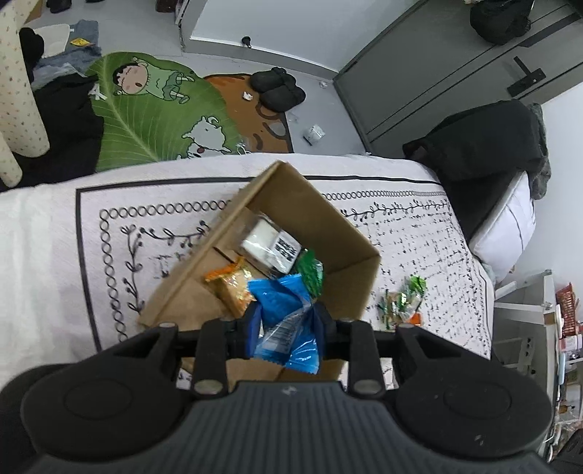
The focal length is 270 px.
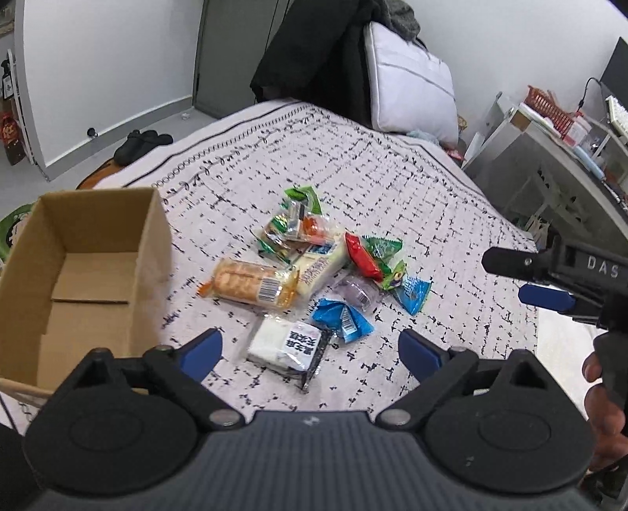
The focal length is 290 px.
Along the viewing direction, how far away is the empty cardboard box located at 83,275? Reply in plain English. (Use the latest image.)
About 0.265 metres.
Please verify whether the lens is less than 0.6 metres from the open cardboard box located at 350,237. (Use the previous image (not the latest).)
yes
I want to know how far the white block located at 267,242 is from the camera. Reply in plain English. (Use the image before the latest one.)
The camera is 0.296 metres from the white block located at 267,242.
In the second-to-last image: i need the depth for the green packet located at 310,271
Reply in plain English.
Maybe 0.297 metres.
